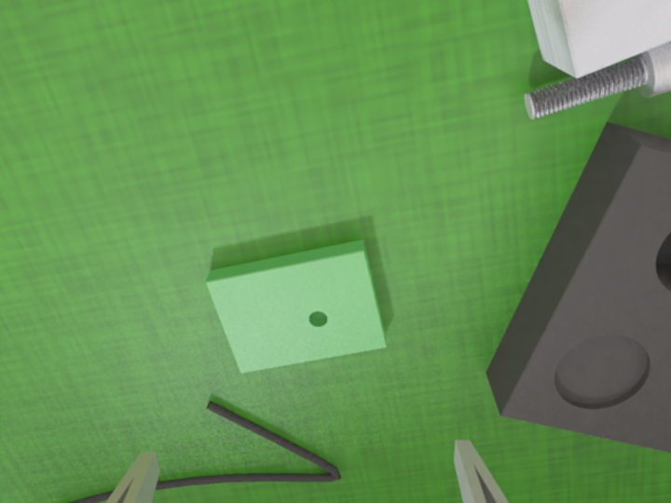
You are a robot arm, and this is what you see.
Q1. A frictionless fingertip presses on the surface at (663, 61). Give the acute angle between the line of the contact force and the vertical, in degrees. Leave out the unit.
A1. 22

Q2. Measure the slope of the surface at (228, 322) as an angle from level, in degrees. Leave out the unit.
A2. 0

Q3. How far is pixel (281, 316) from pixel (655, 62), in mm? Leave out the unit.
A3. 167

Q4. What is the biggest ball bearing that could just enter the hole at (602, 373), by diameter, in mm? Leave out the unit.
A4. 38

